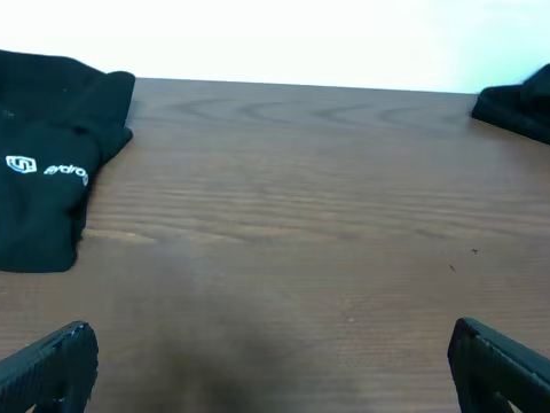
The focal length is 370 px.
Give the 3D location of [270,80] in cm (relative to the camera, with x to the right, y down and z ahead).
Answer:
(-0.7, -20.3, 60.3)

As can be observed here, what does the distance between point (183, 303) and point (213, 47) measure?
16.69 inches

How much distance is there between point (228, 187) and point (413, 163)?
0.230 meters

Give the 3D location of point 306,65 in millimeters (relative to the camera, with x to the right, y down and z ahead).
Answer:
(50, -225, 597)

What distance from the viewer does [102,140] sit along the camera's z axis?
386 mm

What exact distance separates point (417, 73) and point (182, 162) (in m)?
0.448

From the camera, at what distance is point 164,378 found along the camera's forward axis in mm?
228

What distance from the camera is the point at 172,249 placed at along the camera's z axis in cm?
30.8

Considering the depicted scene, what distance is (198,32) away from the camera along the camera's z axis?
0.541 meters

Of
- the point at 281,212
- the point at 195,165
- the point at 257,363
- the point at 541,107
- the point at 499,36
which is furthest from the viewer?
the point at 499,36

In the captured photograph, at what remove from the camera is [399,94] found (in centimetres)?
61.4

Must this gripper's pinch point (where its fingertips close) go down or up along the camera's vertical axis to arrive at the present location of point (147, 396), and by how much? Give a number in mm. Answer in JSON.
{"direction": "down", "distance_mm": 79}

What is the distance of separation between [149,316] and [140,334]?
1.5 cm

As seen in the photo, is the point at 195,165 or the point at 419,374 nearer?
the point at 419,374

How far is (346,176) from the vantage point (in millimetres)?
420

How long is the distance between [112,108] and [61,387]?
1.310 ft

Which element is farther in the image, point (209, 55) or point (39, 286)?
point (209, 55)

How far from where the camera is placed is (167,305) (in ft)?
0.876

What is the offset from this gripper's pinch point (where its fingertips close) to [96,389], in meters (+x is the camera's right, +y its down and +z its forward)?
(-0.104, 0.076, 0.123)

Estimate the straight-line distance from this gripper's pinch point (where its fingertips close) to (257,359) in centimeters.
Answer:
16.5

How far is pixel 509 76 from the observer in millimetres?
660

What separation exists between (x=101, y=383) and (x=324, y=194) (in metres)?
0.259

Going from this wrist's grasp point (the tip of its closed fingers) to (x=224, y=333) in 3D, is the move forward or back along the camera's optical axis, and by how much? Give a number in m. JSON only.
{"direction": "forward", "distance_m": 0.162}

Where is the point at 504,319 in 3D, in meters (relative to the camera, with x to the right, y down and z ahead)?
(0.180, 0.089, 0.294)

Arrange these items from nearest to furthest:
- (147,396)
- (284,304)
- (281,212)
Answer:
1. (147,396)
2. (284,304)
3. (281,212)

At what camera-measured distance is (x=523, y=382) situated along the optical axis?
7.0cm
